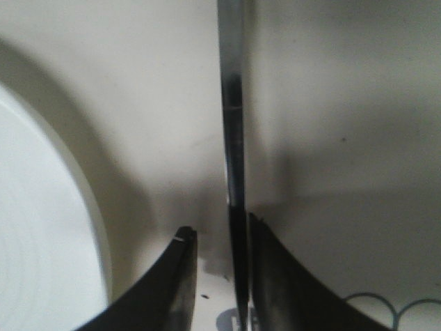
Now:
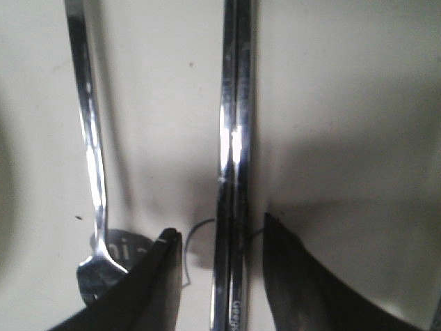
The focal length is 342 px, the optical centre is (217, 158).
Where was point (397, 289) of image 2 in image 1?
out of view
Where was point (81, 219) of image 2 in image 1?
[208, 298]
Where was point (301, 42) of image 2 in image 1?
out of view
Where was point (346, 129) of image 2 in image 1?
out of view
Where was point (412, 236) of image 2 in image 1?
out of view
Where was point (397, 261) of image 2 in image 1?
out of view
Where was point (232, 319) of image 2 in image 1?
out of view
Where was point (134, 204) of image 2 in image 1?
hidden
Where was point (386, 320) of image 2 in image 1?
on the gripper
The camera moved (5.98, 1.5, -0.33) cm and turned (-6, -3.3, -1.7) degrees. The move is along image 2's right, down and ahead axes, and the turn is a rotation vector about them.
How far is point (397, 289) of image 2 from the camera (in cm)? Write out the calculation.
In image 1: out of view, so can't triangulate
Depth by eye: about 12.0 cm
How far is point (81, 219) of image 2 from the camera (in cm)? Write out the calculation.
In image 1: (208, 298)
Lens distortion: small
Without the rotation = (208, 298) rotated by (6, 3.3, 1.7) degrees = (224, 258)
Shift in x = 224 - 81 = 143 px
Pixels from centre = 224 - 217 = 7 px
Depth = (focal length * move right - pixels from centre * move ahead) / shift = (342 * 5.98 - 7 * (-0.33)) / 143 = (2045.16 - (-2.31)) / 143 = 2047.47 / 143 = 14.3 cm
